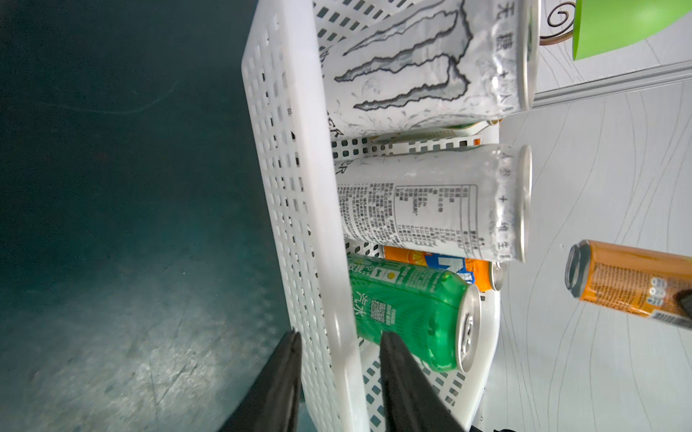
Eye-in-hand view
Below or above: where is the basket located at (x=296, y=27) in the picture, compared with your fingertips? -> Above.
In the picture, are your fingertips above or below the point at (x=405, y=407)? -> Above.
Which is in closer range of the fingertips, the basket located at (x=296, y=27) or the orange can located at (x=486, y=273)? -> The basket.
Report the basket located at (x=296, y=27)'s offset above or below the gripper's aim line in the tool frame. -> Up: 10.0 cm.
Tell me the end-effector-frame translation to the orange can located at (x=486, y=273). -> Right: 12.1 cm; down: 4.9 cm; forward: 9.5 cm.
